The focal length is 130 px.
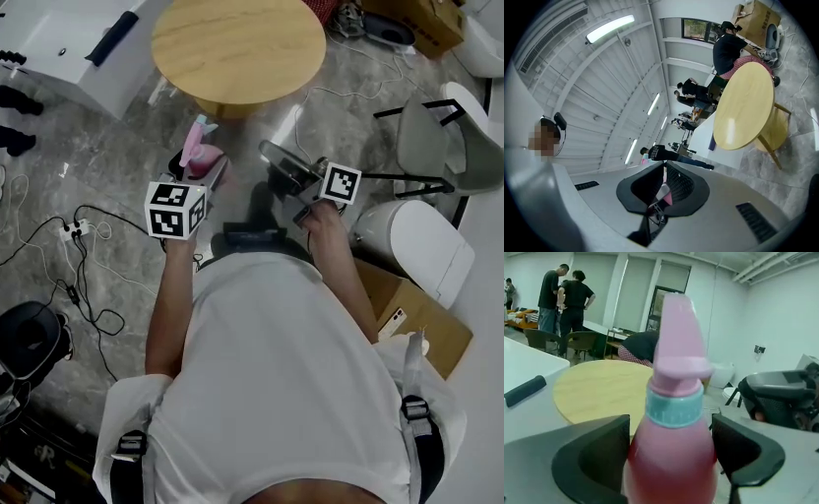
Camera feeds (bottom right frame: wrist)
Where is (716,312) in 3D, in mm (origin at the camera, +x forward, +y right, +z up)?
(2500, 1235, 1421)

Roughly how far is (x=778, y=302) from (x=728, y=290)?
1255mm

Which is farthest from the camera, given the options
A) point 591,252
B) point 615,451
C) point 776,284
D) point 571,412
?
point 591,252

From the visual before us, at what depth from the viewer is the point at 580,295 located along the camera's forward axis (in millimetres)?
1658

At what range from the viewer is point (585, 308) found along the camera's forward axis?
189.7 centimetres

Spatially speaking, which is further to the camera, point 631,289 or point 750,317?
point 631,289

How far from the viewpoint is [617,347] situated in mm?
2105

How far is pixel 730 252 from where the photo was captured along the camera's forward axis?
157.5cm

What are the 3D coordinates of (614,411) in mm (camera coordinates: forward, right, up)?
(429, -155, -114)

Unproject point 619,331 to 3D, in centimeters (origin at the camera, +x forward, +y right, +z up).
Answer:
(214.9, -76.1, 81.6)

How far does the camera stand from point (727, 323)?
254.3 cm

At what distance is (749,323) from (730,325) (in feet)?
1.54

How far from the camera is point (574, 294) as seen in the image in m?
1.58

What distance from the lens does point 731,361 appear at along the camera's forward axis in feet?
8.75

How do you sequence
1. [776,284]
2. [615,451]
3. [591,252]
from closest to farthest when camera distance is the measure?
[615,451], [776,284], [591,252]

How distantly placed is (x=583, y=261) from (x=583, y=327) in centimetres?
214.4

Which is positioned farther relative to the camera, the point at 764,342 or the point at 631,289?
the point at 631,289

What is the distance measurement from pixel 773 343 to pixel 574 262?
480.7cm

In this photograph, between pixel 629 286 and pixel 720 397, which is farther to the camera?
pixel 629 286

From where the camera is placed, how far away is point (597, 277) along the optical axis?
243.9 centimetres

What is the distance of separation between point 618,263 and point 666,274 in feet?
3.87

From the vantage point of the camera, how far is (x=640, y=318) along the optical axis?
284.0cm

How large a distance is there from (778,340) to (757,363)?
527 millimetres
